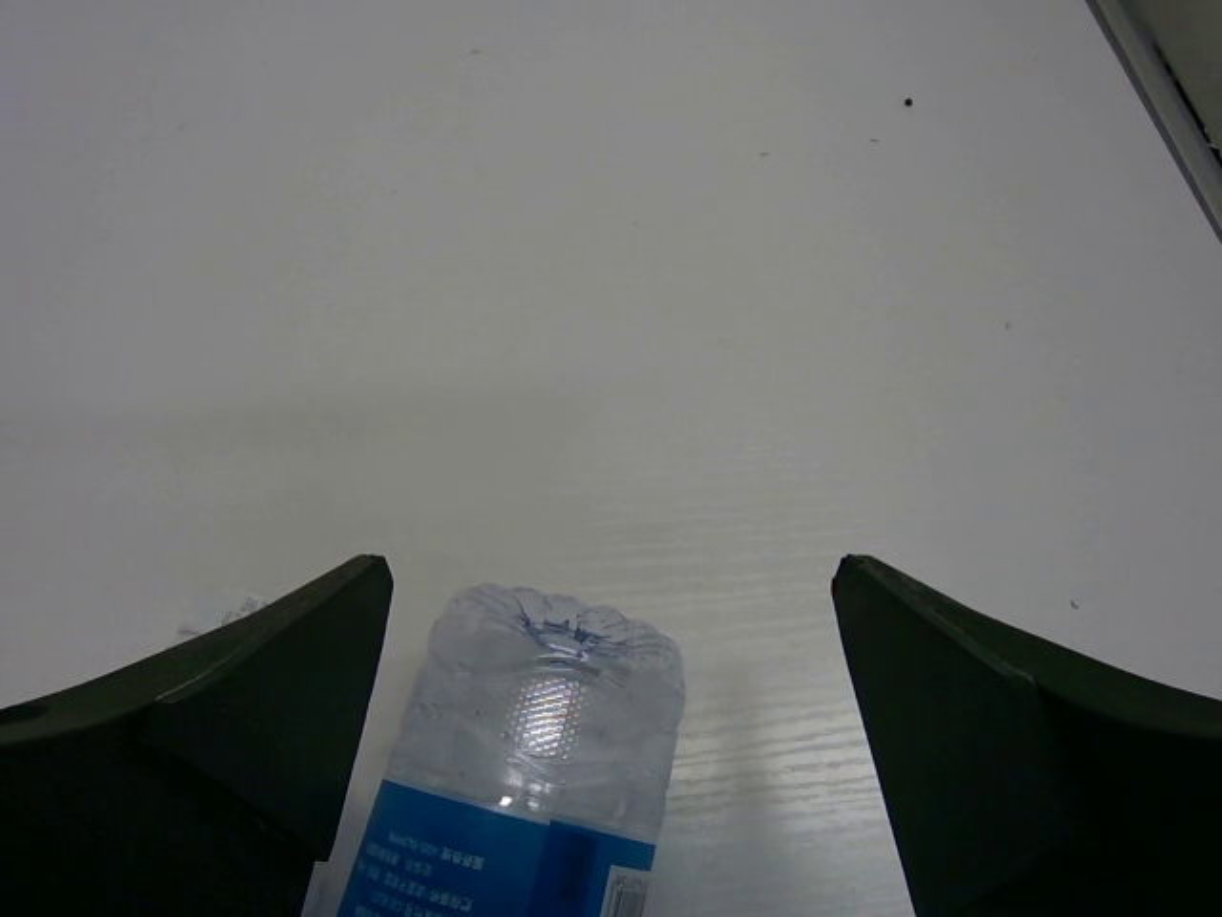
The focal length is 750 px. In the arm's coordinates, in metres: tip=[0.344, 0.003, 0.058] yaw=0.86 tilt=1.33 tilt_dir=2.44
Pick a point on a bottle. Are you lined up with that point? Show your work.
Bottle: pixel (520, 807)
Going straight down, the gripper lands at: (614, 615)
Error right in the image ≈ -0.018 m
Error up in the image ≈ -0.040 m
Image right, in the arm's axes = (cos(yaw), sin(yaw)) = (cos(0.86), sin(0.86)) = (0.652, 0.758)
Image up, in the arm's axes = (-sin(yaw), cos(yaw)) = (-0.758, 0.652)
Move = error right × image right + error up × image up = -0.018 × (0.652, 0.758) + (-0.040) × (-0.758, 0.652) = (0.019, -0.040) m
Goal = tip + move = (0.344, 0.003) + (0.019, -0.040) = (0.363, -0.037) m
Distance to move = √(0.019² + (-0.040)²) = 0.044 m
Lined up (within 0.02 m)? 0.044 ≥ 0.02, so no
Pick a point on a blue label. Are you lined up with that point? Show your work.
Blue label: pixel (440, 858)
Going straight down, the gripper lands at: (614, 615)
Error right in the image ≈ -0.031 m
Error up in the image ≈ -0.049 m
Image right, in the arm's axes = (cos(yaw), sin(yaw)) = (cos(0.86), sin(0.86)) = (0.652, 0.758)
Image up, in the arm's axes = (-sin(yaw), cos(yaw)) = (-0.758, 0.652)
Move = error right × image right + error up × image up = -0.031 × (0.652, 0.758) + (-0.049) × (-0.758, 0.652) = (0.017, -0.055) m
Goal = tip + move = (0.344, 0.003) + (0.017, -0.055) = (0.361, -0.052) m
Distance to move = √(0.017² + (-0.055)²) = 0.058 m
Lined up (within 0.02 m)? 0.058 ≥ 0.02, so no
